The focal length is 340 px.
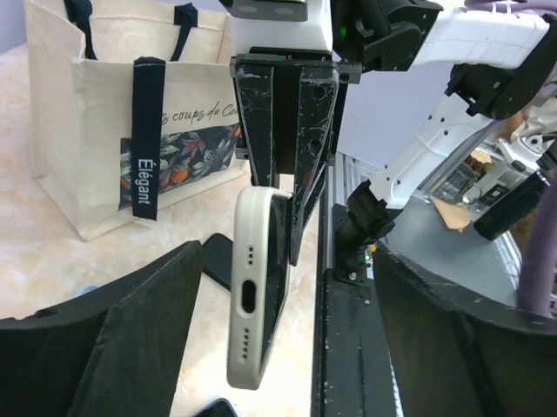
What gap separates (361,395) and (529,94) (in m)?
0.469

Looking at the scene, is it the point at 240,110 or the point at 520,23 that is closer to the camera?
the point at 240,110

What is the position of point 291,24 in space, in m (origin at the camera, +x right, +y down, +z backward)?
(0.005, -0.104, -0.190)

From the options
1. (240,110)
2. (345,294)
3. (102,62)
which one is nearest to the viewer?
(240,110)

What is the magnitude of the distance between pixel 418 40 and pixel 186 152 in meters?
0.350

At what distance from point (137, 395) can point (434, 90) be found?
33.40 inches

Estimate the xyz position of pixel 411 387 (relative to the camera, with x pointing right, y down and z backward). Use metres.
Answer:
(0.039, 0.054, -0.102)

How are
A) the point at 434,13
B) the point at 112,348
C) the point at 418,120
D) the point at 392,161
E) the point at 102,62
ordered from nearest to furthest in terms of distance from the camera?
1. the point at 112,348
2. the point at 434,13
3. the point at 102,62
4. the point at 392,161
5. the point at 418,120

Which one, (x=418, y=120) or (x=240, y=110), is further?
(x=418, y=120)

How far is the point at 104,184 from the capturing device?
0.447 m

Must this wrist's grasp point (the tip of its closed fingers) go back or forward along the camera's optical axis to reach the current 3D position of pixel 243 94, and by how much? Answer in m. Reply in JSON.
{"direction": "forward", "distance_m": 0.049}

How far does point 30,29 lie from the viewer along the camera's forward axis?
388 millimetres

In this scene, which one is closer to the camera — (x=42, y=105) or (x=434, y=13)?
(x=434, y=13)

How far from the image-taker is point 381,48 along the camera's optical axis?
0.890ft

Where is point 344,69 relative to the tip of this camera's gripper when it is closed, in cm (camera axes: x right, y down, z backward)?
(3.5, -10.1, -5.0)

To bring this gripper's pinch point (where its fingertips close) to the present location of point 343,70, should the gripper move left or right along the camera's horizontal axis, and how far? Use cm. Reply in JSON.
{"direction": "right", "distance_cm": 3.5}

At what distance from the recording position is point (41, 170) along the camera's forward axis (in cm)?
50.5

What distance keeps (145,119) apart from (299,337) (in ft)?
1.236

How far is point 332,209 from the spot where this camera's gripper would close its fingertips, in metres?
0.602

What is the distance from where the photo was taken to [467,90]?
1.493 feet

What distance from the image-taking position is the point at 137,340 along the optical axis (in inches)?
3.47

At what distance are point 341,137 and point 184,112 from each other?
52.0 centimetres

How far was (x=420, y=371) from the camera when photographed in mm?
94

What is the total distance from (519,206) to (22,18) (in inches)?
47.50

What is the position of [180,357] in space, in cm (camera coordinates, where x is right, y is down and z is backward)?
(-3.8, 5.5, -12.4)

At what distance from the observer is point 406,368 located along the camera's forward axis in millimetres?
105

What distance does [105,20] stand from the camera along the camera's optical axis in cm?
48.6
